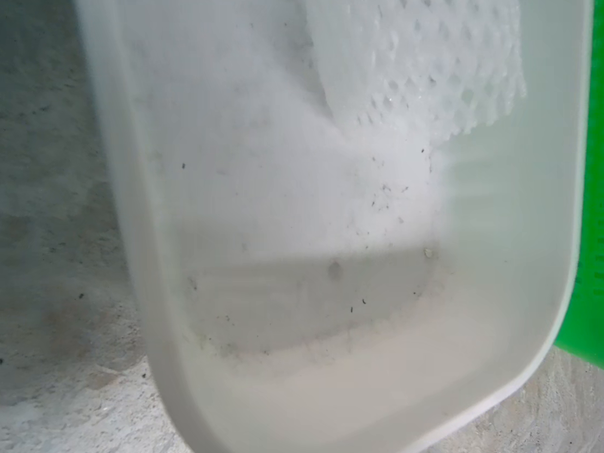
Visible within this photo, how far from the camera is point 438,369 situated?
13.3 cm

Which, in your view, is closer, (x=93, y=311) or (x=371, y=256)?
(x=93, y=311)

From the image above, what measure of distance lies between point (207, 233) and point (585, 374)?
34.1 centimetres

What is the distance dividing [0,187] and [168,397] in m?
0.076

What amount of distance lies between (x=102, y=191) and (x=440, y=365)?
13.1 cm

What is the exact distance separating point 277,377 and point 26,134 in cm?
10.7

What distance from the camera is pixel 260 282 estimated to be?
0.140 metres

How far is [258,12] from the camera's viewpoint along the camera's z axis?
13.6 centimetres

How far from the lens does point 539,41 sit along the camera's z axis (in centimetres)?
14.1

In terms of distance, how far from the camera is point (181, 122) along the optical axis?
0.413 feet

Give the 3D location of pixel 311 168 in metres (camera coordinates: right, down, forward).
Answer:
(0.004, -0.020, 0.149)

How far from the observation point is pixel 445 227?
0.182m

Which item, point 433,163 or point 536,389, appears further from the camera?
point 536,389

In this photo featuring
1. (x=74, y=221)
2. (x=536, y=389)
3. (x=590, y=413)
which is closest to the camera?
(x=74, y=221)

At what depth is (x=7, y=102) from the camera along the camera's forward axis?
10.9cm

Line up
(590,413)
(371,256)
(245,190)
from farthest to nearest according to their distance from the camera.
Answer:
1. (590,413)
2. (371,256)
3. (245,190)

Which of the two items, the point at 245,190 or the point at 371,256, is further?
the point at 371,256

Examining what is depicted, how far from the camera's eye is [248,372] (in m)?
0.139

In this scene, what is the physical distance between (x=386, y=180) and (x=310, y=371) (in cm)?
8.6

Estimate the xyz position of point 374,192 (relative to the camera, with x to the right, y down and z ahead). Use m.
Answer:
(0.033, -0.013, 0.165)

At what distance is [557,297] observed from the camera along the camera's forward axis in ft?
0.445

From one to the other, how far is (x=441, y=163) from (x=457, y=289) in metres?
0.060

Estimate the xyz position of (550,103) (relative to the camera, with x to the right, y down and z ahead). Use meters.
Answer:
(0.097, -0.044, 0.139)
